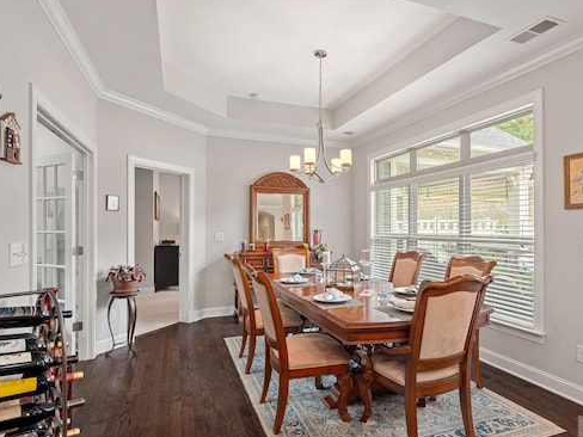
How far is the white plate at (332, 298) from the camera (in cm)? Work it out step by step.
Edges: (313, 299), (351, 298)
Actual size ~ 26.2 cm
Apparent size = sqrt((351 - 313)**2 + (299 - 298)**2) = 38 px
Focal length ~ 360 px
Distance from the camera = focal length * actual size / apparent size = 360 * 26.2 / 38 = 248.2 cm
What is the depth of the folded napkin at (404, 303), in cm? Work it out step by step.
Edges: (389, 301), (414, 306)
Actual size ~ 16.3 cm
Apparent size = sqrt((414 - 389)**2 + (306 - 301)**2) = 25 px
Distance from the camera = focal length * actual size / apparent size = 360 * 16.3 / 25 = 234.7 cm
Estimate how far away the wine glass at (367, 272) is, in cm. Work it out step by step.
Edges: (366, 249), (367, 296)
Actual size ~ 38.0 cm
Apparent size = sqrt((367 - 366)**2 + (296 - 249)**2) = 47 px
Distance from the camera = focal length * actual size / apparent size = 360 * 38.0 / 47 = 291.1 cm
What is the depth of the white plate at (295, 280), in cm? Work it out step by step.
Edges: (279, 280), (307, 279)
Actual size ~ 24.5 cm
Apparent size = sqrt((307 - 279)**2 + (280 - 279)**2) = 28 px
Distance from the camera = focal length * actual size / apparent size = 360 * 24.5 / 28 = 315.0 cm
